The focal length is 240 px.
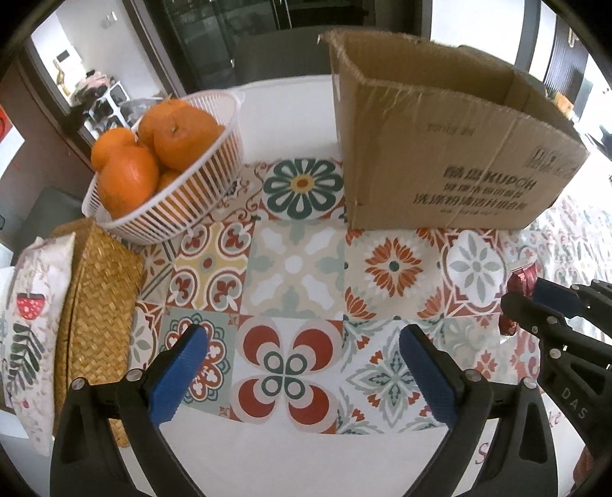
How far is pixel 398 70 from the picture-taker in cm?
17.1

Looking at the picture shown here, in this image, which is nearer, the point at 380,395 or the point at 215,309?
the point at 380,395

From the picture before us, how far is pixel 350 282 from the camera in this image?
0.204m

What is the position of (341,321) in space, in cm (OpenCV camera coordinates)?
(3.2, 5.1, 19.2)

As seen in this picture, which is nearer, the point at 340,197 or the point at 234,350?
the point at 234,350

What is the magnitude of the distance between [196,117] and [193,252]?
0.473ft

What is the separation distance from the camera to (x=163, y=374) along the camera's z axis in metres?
0.068

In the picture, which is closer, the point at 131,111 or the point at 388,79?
the point at 388,79

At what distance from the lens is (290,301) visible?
0.671 feet

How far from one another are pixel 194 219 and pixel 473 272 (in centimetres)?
30.4

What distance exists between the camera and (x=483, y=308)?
6.80 inches

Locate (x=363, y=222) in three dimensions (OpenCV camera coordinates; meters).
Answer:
(0.054, -0.034, 0.206)

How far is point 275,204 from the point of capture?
25.1 cm

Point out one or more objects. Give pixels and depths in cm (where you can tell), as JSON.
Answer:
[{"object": "printed fabric pouch", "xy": [30, 313]}, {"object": "box", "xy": [440, 153], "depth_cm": 11.9}, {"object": "woven straw mat", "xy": [96, 306]}]

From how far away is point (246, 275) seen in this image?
0.221m

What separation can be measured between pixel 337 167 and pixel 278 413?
26.3 centimetres

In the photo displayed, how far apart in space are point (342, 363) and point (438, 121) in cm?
18.4

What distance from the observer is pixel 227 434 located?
160 mm
